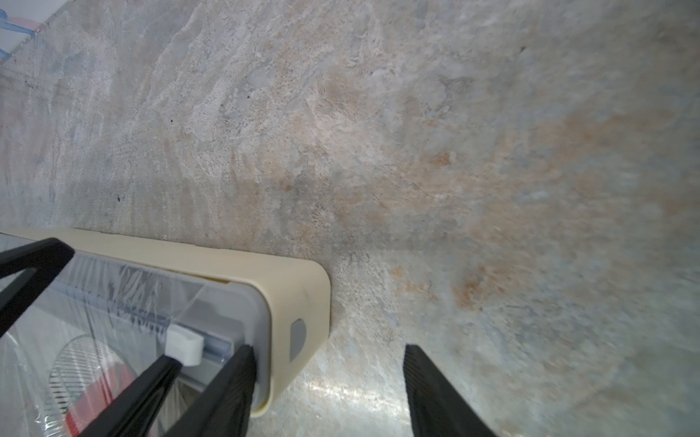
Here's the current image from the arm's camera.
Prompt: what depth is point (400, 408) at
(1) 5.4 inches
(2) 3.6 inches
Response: (1)

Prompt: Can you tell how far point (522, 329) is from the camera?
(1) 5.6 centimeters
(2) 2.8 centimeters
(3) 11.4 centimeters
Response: (3)

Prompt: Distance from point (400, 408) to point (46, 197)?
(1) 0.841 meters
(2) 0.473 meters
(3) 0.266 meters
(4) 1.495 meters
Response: (2)

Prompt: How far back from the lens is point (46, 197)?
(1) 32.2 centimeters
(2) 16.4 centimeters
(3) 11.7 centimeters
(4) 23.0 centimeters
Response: (1)

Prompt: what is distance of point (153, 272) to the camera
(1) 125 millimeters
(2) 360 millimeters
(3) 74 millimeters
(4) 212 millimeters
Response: (1)

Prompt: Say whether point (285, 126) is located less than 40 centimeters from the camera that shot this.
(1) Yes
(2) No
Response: (1)

